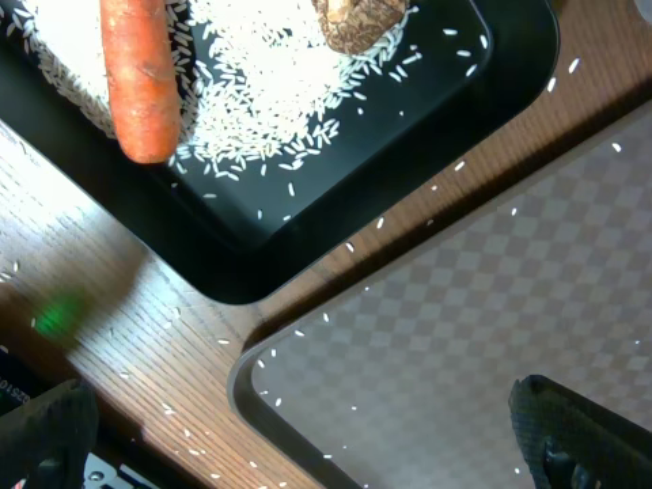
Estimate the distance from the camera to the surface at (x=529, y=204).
From the look of it, the surface at (x=529, y=204) is 24.2 cm from the camera.
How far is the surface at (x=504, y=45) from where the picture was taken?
From where the picture was taken, the surface at (x=504, y=45) is about 19.6 cm away.
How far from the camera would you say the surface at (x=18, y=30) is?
Along the camera's viewing axis, the surface at (x=18, y=30) is 18.5 cm out.
